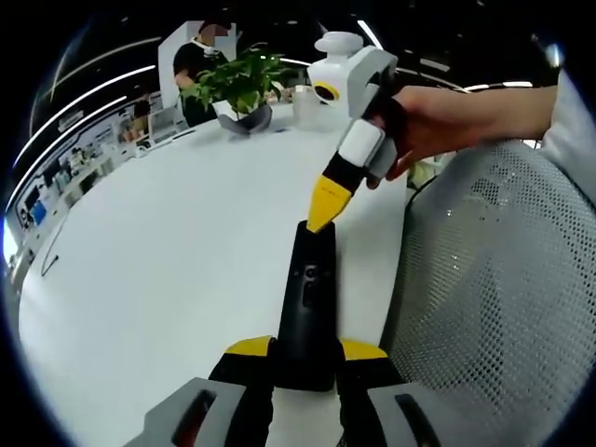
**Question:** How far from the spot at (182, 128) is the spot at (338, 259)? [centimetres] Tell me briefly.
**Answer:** About 308.6 centimetres.

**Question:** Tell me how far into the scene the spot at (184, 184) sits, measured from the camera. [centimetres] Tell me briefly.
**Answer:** Close to 30.3 centimetres.

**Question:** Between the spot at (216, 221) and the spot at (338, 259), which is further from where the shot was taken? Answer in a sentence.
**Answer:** The spot at (216, 221) sits farther back.

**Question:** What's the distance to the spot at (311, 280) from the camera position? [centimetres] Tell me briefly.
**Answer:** 14.5 centimetres.

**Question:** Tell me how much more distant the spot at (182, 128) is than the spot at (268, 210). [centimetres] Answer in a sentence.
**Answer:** The gap is 182.5 centimetres.

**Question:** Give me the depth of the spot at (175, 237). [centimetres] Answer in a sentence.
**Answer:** The depth is 20.2 centimetres.

